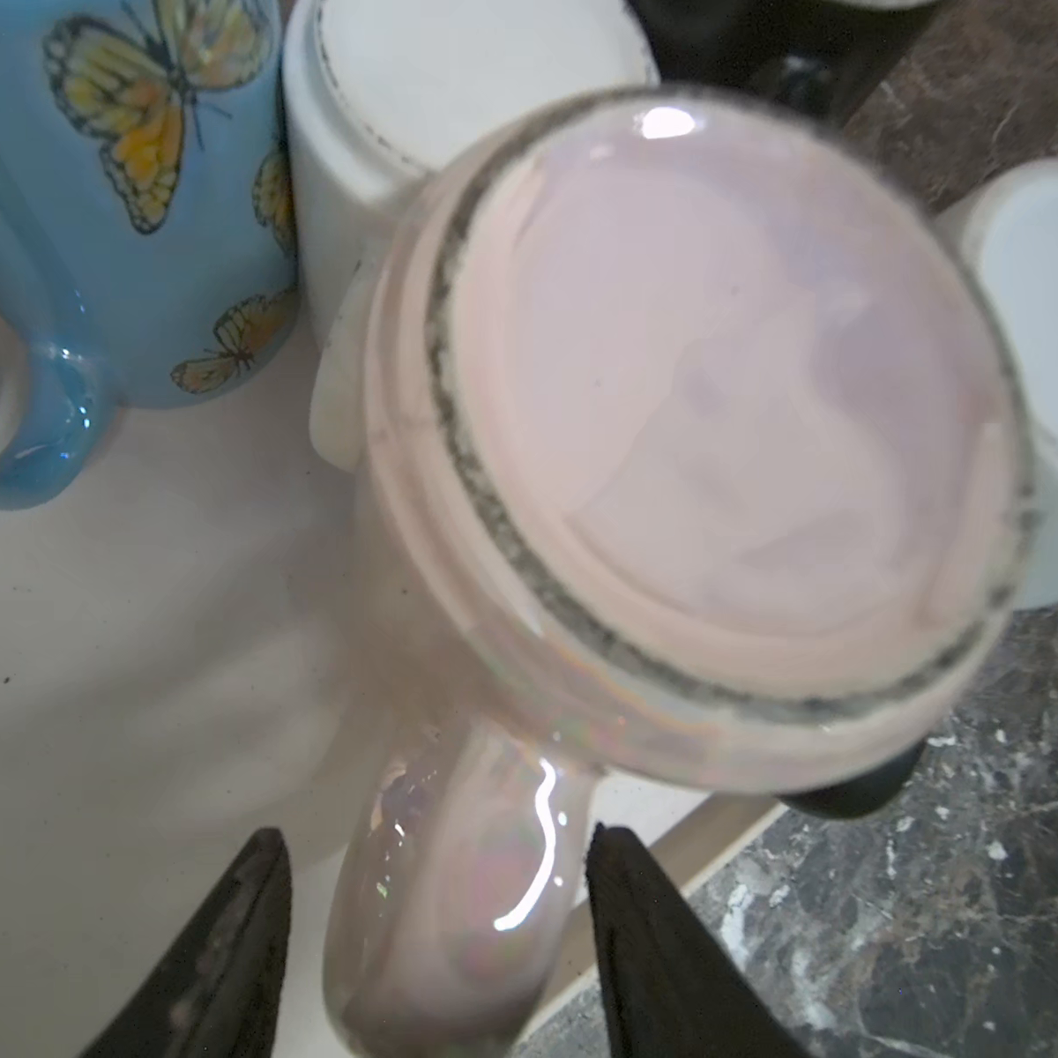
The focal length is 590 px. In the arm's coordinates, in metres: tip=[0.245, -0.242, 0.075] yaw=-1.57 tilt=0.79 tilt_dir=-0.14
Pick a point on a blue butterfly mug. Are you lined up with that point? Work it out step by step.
Blue butterfly mug: at (70, 134)
Spot straight below the gripper: (401, 818)
Gap right in the picture ≈ -0.061 m
Gap up in the picture ≈ 0.103 m
Picture right, in the arm's axes = (cos(yaw), sin(yaw)) = (cos(-1.57), sin(-1.57)) = (0.001, -1.000)
Picture up, in the arm's axes = (-sin(yaw), cos(yaw)) = (1.000, 0.001)
Move = gap right · picture right + gap up · picture up = -0.061 · (0.001, -1.000) + 0.103 · (1.000, 0.001) = (0.103, 0.061) m
New position = tip + move = (0.245, -0.242) + (0.103, 0.061) = (0.348, -0.181) m
Length of the move = √(0.103² + 0.061²) = 0.120 m
Lined up (within 0.02 m)? 0.120 ≥ 0.02, so no
